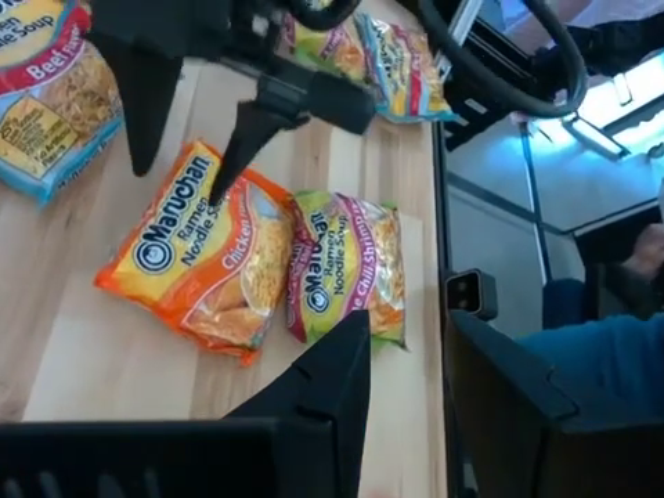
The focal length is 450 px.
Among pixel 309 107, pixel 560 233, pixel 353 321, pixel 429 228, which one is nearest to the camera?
pixel 353 321

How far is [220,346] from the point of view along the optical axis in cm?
30.6

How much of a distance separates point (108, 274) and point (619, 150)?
425.0cm

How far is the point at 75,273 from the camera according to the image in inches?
11.49

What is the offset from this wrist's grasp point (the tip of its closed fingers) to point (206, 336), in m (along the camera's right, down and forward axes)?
(-0.100, 0.038, 0.192)

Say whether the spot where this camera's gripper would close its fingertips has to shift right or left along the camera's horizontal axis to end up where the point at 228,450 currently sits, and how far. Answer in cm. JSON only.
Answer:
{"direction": "left", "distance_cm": 2.7}

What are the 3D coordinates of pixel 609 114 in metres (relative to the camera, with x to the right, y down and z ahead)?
(2.211, -1.076, 3.393)

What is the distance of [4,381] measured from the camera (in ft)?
0.83

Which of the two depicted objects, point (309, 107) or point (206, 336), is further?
point (206, 336)

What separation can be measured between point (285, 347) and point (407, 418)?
131 mm

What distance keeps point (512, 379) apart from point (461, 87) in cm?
75.3

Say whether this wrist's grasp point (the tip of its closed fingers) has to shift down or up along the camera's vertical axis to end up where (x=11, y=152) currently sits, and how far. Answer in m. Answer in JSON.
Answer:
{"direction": "up", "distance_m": 0.074}

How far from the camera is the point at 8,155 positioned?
265 mm

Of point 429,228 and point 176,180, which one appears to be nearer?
point 176,180

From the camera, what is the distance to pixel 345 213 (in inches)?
14.95

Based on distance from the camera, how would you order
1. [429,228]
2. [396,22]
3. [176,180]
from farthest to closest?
1. [396,22]
2. [429,228]
3. [176,180]

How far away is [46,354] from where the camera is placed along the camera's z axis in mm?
269

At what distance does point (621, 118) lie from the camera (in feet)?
10.93

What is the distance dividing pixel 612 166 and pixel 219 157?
12.731ft

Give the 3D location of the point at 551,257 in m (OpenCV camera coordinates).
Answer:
(1.253, 0.052, 2.462)

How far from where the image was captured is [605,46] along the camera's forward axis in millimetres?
643

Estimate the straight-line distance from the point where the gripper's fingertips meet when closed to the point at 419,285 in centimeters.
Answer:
35.1

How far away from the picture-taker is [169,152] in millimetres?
354

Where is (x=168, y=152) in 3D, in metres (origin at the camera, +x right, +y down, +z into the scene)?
(-0.125, -0.074, 0.353)

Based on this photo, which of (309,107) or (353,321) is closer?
(353,321)

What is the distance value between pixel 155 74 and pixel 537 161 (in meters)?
2.94

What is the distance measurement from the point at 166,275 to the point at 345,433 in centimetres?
24.5
